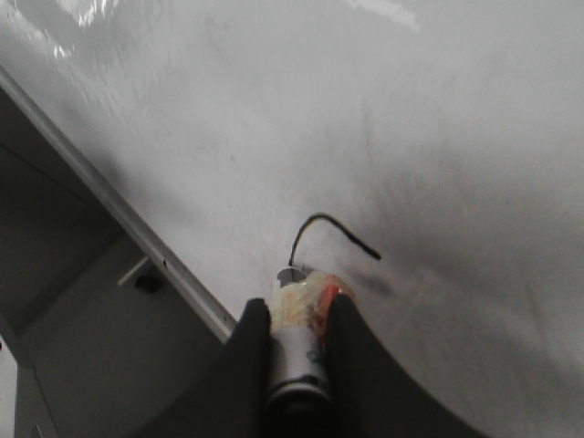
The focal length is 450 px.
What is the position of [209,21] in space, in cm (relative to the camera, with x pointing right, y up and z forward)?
(-4.1, 9.0, 21.6)

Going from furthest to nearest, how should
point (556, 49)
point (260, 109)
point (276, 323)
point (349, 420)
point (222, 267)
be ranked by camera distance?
point (222, 267)
point (260, 109)
point (556, 49)
point (276, 323)
point (349, 420)

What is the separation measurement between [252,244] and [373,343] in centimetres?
15.3

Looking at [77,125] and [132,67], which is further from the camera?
[77,125]

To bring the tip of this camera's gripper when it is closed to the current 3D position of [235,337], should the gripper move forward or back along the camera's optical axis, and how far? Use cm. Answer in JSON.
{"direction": "back", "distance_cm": 2.5}

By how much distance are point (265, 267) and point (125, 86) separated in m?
0.151

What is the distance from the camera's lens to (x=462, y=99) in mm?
147

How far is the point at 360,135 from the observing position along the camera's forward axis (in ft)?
0.576

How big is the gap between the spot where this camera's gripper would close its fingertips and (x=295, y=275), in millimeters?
90

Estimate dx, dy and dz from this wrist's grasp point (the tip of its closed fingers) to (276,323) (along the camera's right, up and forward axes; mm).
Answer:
(-5, 7, -18)

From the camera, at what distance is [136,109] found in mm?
282

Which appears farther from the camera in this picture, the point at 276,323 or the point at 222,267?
the point at 222,267

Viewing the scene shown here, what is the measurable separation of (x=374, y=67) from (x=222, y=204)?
0.117m

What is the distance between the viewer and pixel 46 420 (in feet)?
1.545

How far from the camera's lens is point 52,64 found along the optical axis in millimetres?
353

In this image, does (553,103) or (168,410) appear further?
(553,103)

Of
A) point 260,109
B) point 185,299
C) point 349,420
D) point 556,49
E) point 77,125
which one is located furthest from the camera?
point 77,125

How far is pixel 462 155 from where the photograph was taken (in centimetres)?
15.1

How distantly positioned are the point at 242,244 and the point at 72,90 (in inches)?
7.95

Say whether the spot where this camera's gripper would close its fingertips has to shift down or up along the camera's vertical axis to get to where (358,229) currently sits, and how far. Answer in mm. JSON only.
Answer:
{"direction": "up", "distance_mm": 23}

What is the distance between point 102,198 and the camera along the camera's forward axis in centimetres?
34.5

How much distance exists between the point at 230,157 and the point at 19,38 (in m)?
0.282

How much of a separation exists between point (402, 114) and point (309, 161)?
0.049 meters

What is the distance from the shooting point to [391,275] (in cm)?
18.2

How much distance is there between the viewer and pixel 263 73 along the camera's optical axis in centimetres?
20.1

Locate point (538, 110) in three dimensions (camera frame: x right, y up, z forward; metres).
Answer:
(0.072, 0.029, 0.133)

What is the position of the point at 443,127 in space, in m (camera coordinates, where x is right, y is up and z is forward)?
(0.051, 0.028, 0.153)
